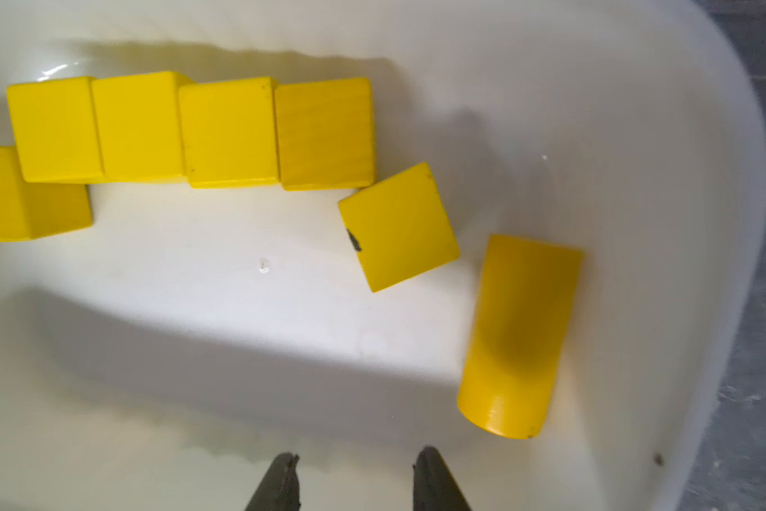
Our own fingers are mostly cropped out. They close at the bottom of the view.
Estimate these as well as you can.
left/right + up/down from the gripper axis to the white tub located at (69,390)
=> Left 12.6 cm, down 3.2 cm.
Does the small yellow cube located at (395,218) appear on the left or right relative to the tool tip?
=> Right.
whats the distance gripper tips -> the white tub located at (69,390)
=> 14.5 cm.
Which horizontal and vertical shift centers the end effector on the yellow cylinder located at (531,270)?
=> Right 5.7 cm, up 3.3 cm.
